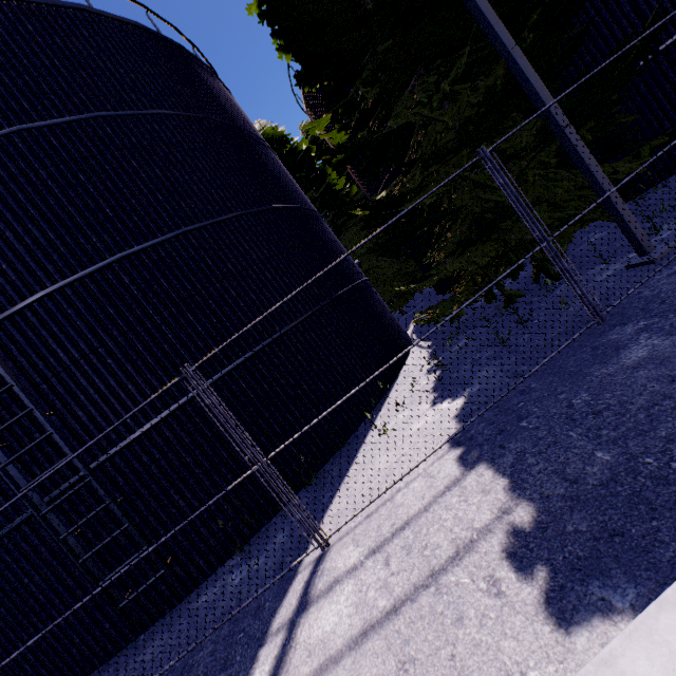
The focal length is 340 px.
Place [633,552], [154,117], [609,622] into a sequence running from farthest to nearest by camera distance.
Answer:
[154,117], [633,552], [609,622]

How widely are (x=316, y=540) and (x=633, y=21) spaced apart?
46.1 feet

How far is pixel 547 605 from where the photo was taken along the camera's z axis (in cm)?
262

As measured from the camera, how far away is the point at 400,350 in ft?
36.0

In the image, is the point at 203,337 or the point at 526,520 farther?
the point at 203,337

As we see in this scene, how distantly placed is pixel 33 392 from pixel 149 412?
76.6 inches

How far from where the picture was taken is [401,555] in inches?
149

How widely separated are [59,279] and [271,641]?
22.6 feet

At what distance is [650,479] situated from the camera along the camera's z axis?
2898mm

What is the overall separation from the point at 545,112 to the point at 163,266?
303 inches

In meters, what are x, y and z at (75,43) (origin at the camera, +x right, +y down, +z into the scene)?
(-6.04, -6.77, 7.77)

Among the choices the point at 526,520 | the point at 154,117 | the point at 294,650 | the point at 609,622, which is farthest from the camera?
the point at 154,117

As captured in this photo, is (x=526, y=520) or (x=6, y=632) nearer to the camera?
(x=526, y=520)

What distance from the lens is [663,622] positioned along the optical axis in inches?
69.4

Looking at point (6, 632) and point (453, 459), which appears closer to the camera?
point (453, 459)

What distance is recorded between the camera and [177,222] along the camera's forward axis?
7.55 metres

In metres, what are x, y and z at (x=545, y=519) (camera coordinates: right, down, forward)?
(1.93, 1.68, 3.14)

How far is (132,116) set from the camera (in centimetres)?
790

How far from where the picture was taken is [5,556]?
5.93 metres

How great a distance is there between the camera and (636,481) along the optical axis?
9.67ft

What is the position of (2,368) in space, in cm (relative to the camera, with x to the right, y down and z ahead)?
(-557, 50, 561)

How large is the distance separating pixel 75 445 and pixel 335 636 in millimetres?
5508

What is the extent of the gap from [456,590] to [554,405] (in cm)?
244
